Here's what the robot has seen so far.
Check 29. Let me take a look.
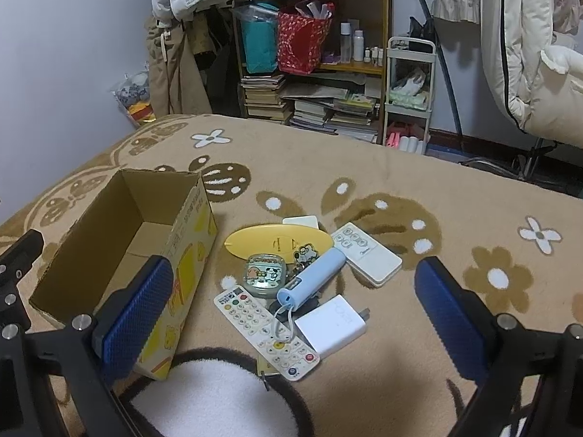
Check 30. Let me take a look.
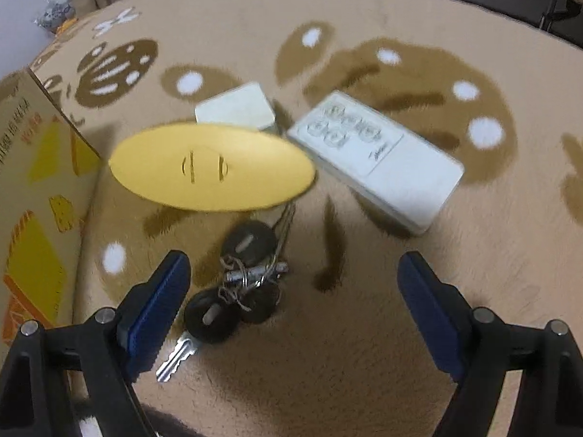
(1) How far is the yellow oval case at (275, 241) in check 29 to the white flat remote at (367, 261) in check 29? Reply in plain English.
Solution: Measured in 3D, the distance from the yellow oval case at (275, 241) in check 29 to the white flat remote at (367, 261) in check 29 is 12.5 cm.
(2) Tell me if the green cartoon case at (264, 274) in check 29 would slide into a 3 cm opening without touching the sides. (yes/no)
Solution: No
